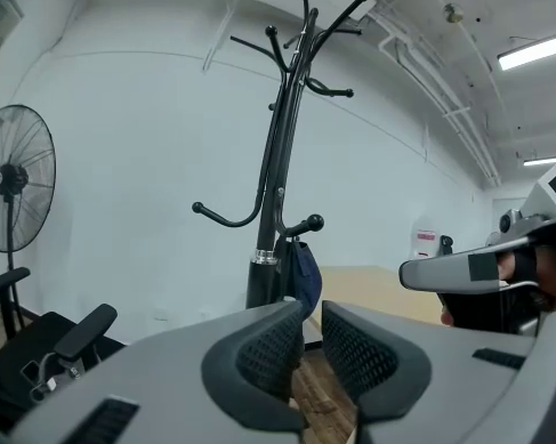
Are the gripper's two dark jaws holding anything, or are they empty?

They look empty.

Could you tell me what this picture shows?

A robot gripper points toward a tall black rack with curved hooks in a white-walled room, with a fan and a chair on the left and a pale tabletop on the right.

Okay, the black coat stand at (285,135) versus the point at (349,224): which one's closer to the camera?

Depth-wise, of the black coat stand at (285,135) and the point at (349,224), the nearer is the black coat stand at (285,135).

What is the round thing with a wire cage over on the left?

It's a black fan.

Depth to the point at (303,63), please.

Along the camera's viewing axis, the point at (303,63) is 30.8 centimetres out.

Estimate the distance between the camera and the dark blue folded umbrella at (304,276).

The z-distance from the camera to the dark blue folded umbrella at (304,276) is 33.9 centimetres.

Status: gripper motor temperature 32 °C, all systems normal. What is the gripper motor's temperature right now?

32 °C

